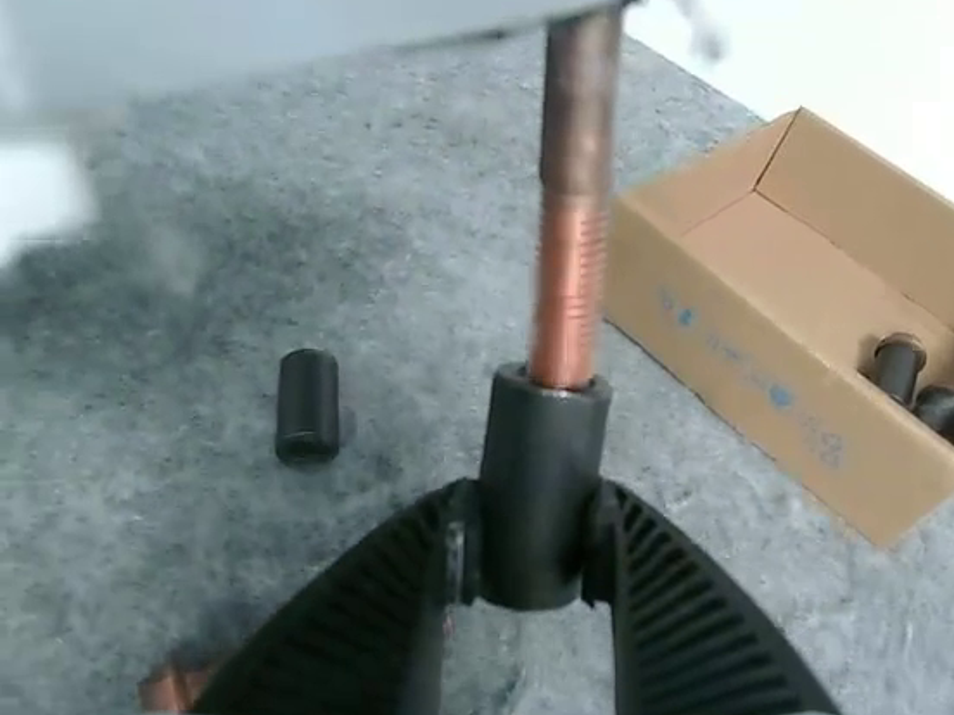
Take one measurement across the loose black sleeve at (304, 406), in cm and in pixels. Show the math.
Physical size: about 1.8 cm
Edge pixels: (277, 406), (339, 406)
Size in the image = 339 - 277 = 62 px
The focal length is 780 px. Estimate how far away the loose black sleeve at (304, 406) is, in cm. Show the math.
Depth = focal length * physical size / size in the image = 780 * 1.8 / 62 = 22.6 cm
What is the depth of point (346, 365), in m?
0.265
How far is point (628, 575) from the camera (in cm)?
10.5
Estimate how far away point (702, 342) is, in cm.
28.4
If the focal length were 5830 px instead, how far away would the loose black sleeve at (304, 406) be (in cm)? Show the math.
Depth = focal length * physical size / size in the image = 5830 * 1.8 / 62 = 169.3 cm
